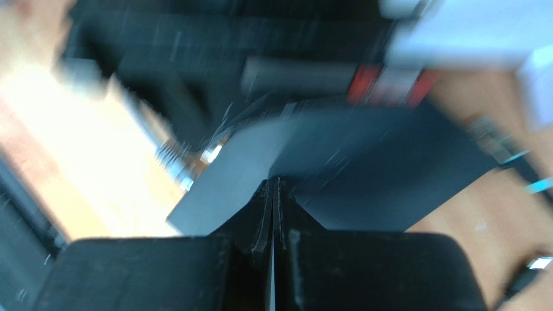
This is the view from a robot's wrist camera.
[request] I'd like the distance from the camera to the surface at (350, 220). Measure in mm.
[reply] 155 mm
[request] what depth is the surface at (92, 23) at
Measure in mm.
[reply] 68 mm
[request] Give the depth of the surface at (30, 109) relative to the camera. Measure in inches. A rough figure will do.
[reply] 8 in
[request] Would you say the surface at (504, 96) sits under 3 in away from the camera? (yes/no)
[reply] no
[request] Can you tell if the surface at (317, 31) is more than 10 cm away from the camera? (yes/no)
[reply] no
